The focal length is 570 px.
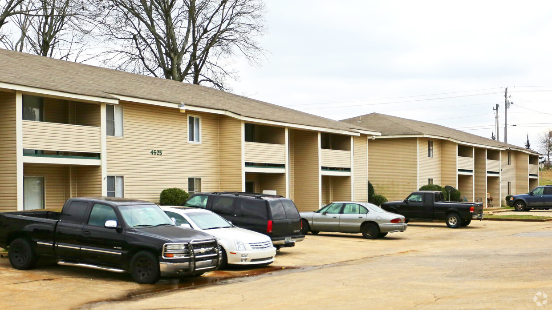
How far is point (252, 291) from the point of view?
35.7 ft

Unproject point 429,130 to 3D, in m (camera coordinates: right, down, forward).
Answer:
(12.20, -1.92, 45.56)

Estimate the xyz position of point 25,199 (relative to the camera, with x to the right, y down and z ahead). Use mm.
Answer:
(-9034, 1611, 20688)

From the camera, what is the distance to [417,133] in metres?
41.0

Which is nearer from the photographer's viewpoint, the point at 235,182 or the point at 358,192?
the point at 235,182

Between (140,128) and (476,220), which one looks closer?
(140,128)

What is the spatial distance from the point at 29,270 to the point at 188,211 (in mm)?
3990

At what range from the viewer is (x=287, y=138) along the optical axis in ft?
97.8

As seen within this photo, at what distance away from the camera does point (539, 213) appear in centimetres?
3988

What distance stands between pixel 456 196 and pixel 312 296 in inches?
1376

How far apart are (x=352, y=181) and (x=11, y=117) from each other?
70.1 ft

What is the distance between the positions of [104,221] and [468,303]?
7650mm

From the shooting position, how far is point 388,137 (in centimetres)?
4188

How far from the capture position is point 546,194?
41.5 m

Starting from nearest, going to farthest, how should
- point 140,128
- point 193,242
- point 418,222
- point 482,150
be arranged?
point 193,242, point 140,128, point 418,222, point 482,150

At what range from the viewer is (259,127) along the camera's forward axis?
31.4 meters

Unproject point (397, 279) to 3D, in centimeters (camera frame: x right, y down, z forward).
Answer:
(254, 260, 1199)

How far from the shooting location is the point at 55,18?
40.4m

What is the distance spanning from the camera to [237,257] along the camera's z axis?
1389 centimetres

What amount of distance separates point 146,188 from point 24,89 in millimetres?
7151

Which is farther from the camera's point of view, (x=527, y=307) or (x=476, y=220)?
(x=476, y=220)

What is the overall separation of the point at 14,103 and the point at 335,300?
1408 cm

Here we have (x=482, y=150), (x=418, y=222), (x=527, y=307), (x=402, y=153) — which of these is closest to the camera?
(x=527, y=307)
